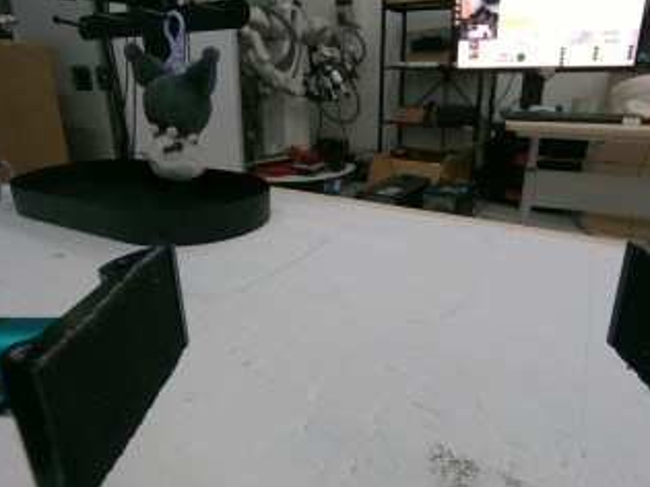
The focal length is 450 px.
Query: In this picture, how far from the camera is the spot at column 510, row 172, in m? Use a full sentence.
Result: The z-distance from the camera to the spot at column 510, row 172 is 2.756 meters.
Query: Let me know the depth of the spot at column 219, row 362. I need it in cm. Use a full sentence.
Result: The spot at column 219, row 362 is at a depth of 22.6 centimeters.
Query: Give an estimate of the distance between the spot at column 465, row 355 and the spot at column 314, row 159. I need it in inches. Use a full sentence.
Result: The 3D distance between the spot at column 465, row 355 and the spot at column 314, row 159 comes to 100.5 inches.
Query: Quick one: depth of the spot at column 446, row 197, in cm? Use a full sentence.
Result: The spot at column 446, row 197 sits 175.9 centimeters from the camera.
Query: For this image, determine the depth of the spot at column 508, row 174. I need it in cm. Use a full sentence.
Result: The distance from the camera to the spot at column 508, row 174 is 276.7 centimeters.
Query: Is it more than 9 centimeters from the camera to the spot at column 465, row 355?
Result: yes
